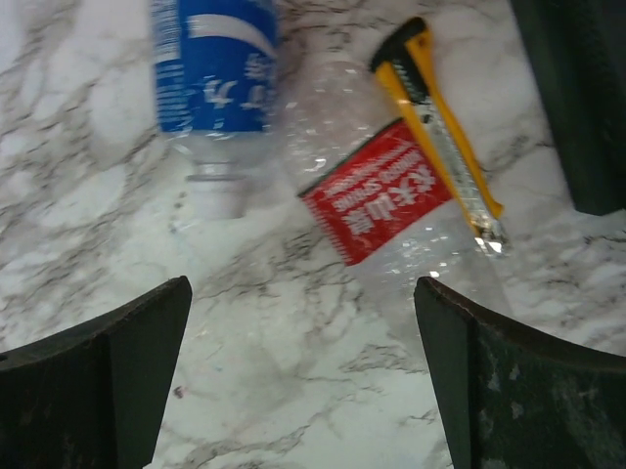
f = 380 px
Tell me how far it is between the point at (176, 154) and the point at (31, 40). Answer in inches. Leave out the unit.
4.6
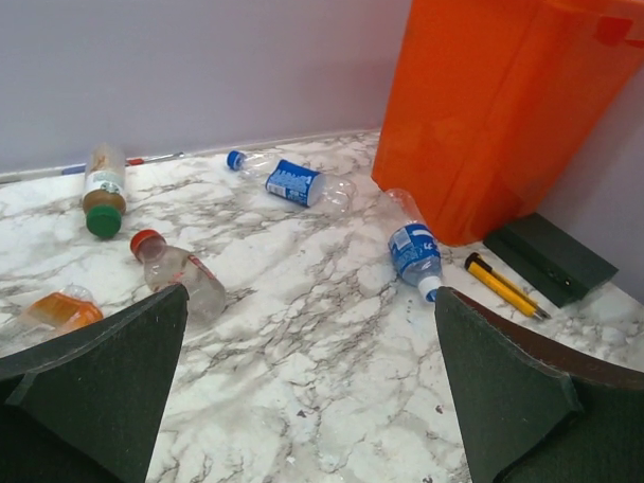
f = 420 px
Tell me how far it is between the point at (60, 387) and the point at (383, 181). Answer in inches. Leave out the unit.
28.5
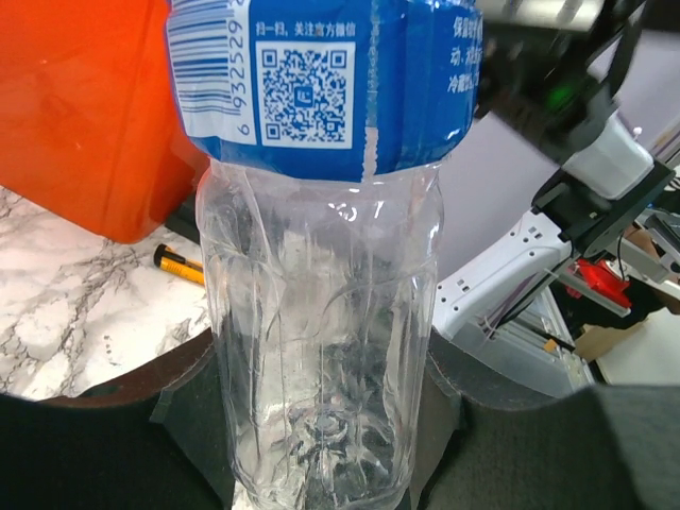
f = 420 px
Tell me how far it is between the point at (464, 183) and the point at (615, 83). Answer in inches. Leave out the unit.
18.0
